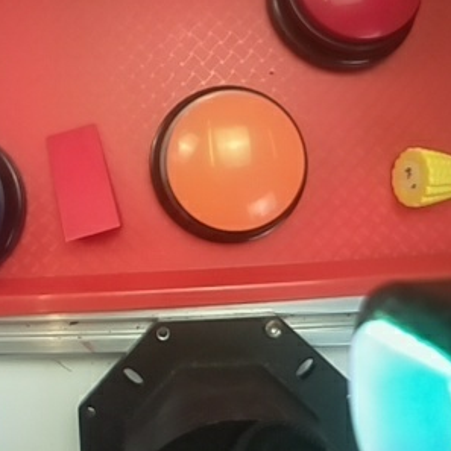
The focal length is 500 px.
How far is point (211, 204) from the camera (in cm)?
26.5
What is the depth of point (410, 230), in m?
0.29
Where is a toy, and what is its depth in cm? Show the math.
Position in the image: (432, 178)
Edge pixels: (433, 151), (433, 204)
Size in the image = 204 - 151 = 53 px
Real size ≈ 3.0 cm
Distance from the camera = focal length * real size / size in the image = 500 * 3.0 / 53 = 28.3 cm
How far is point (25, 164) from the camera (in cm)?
29.2
